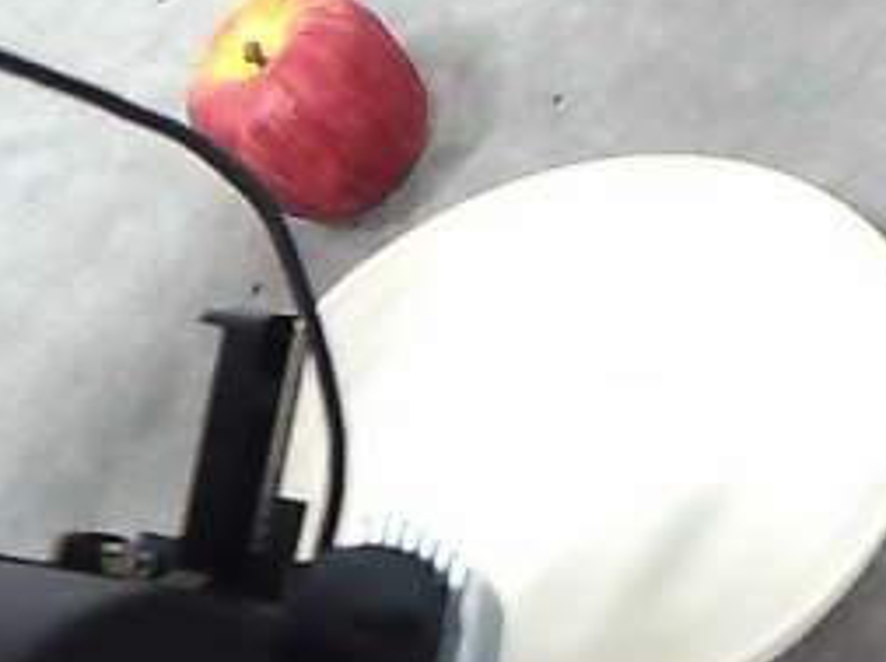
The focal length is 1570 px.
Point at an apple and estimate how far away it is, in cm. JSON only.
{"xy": [306, 89], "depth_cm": 49.4}
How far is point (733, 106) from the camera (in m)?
0.495
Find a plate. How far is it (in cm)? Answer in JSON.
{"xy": [639, 380], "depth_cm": 45.8}
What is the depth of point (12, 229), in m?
0.617
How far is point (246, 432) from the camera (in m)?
0.238
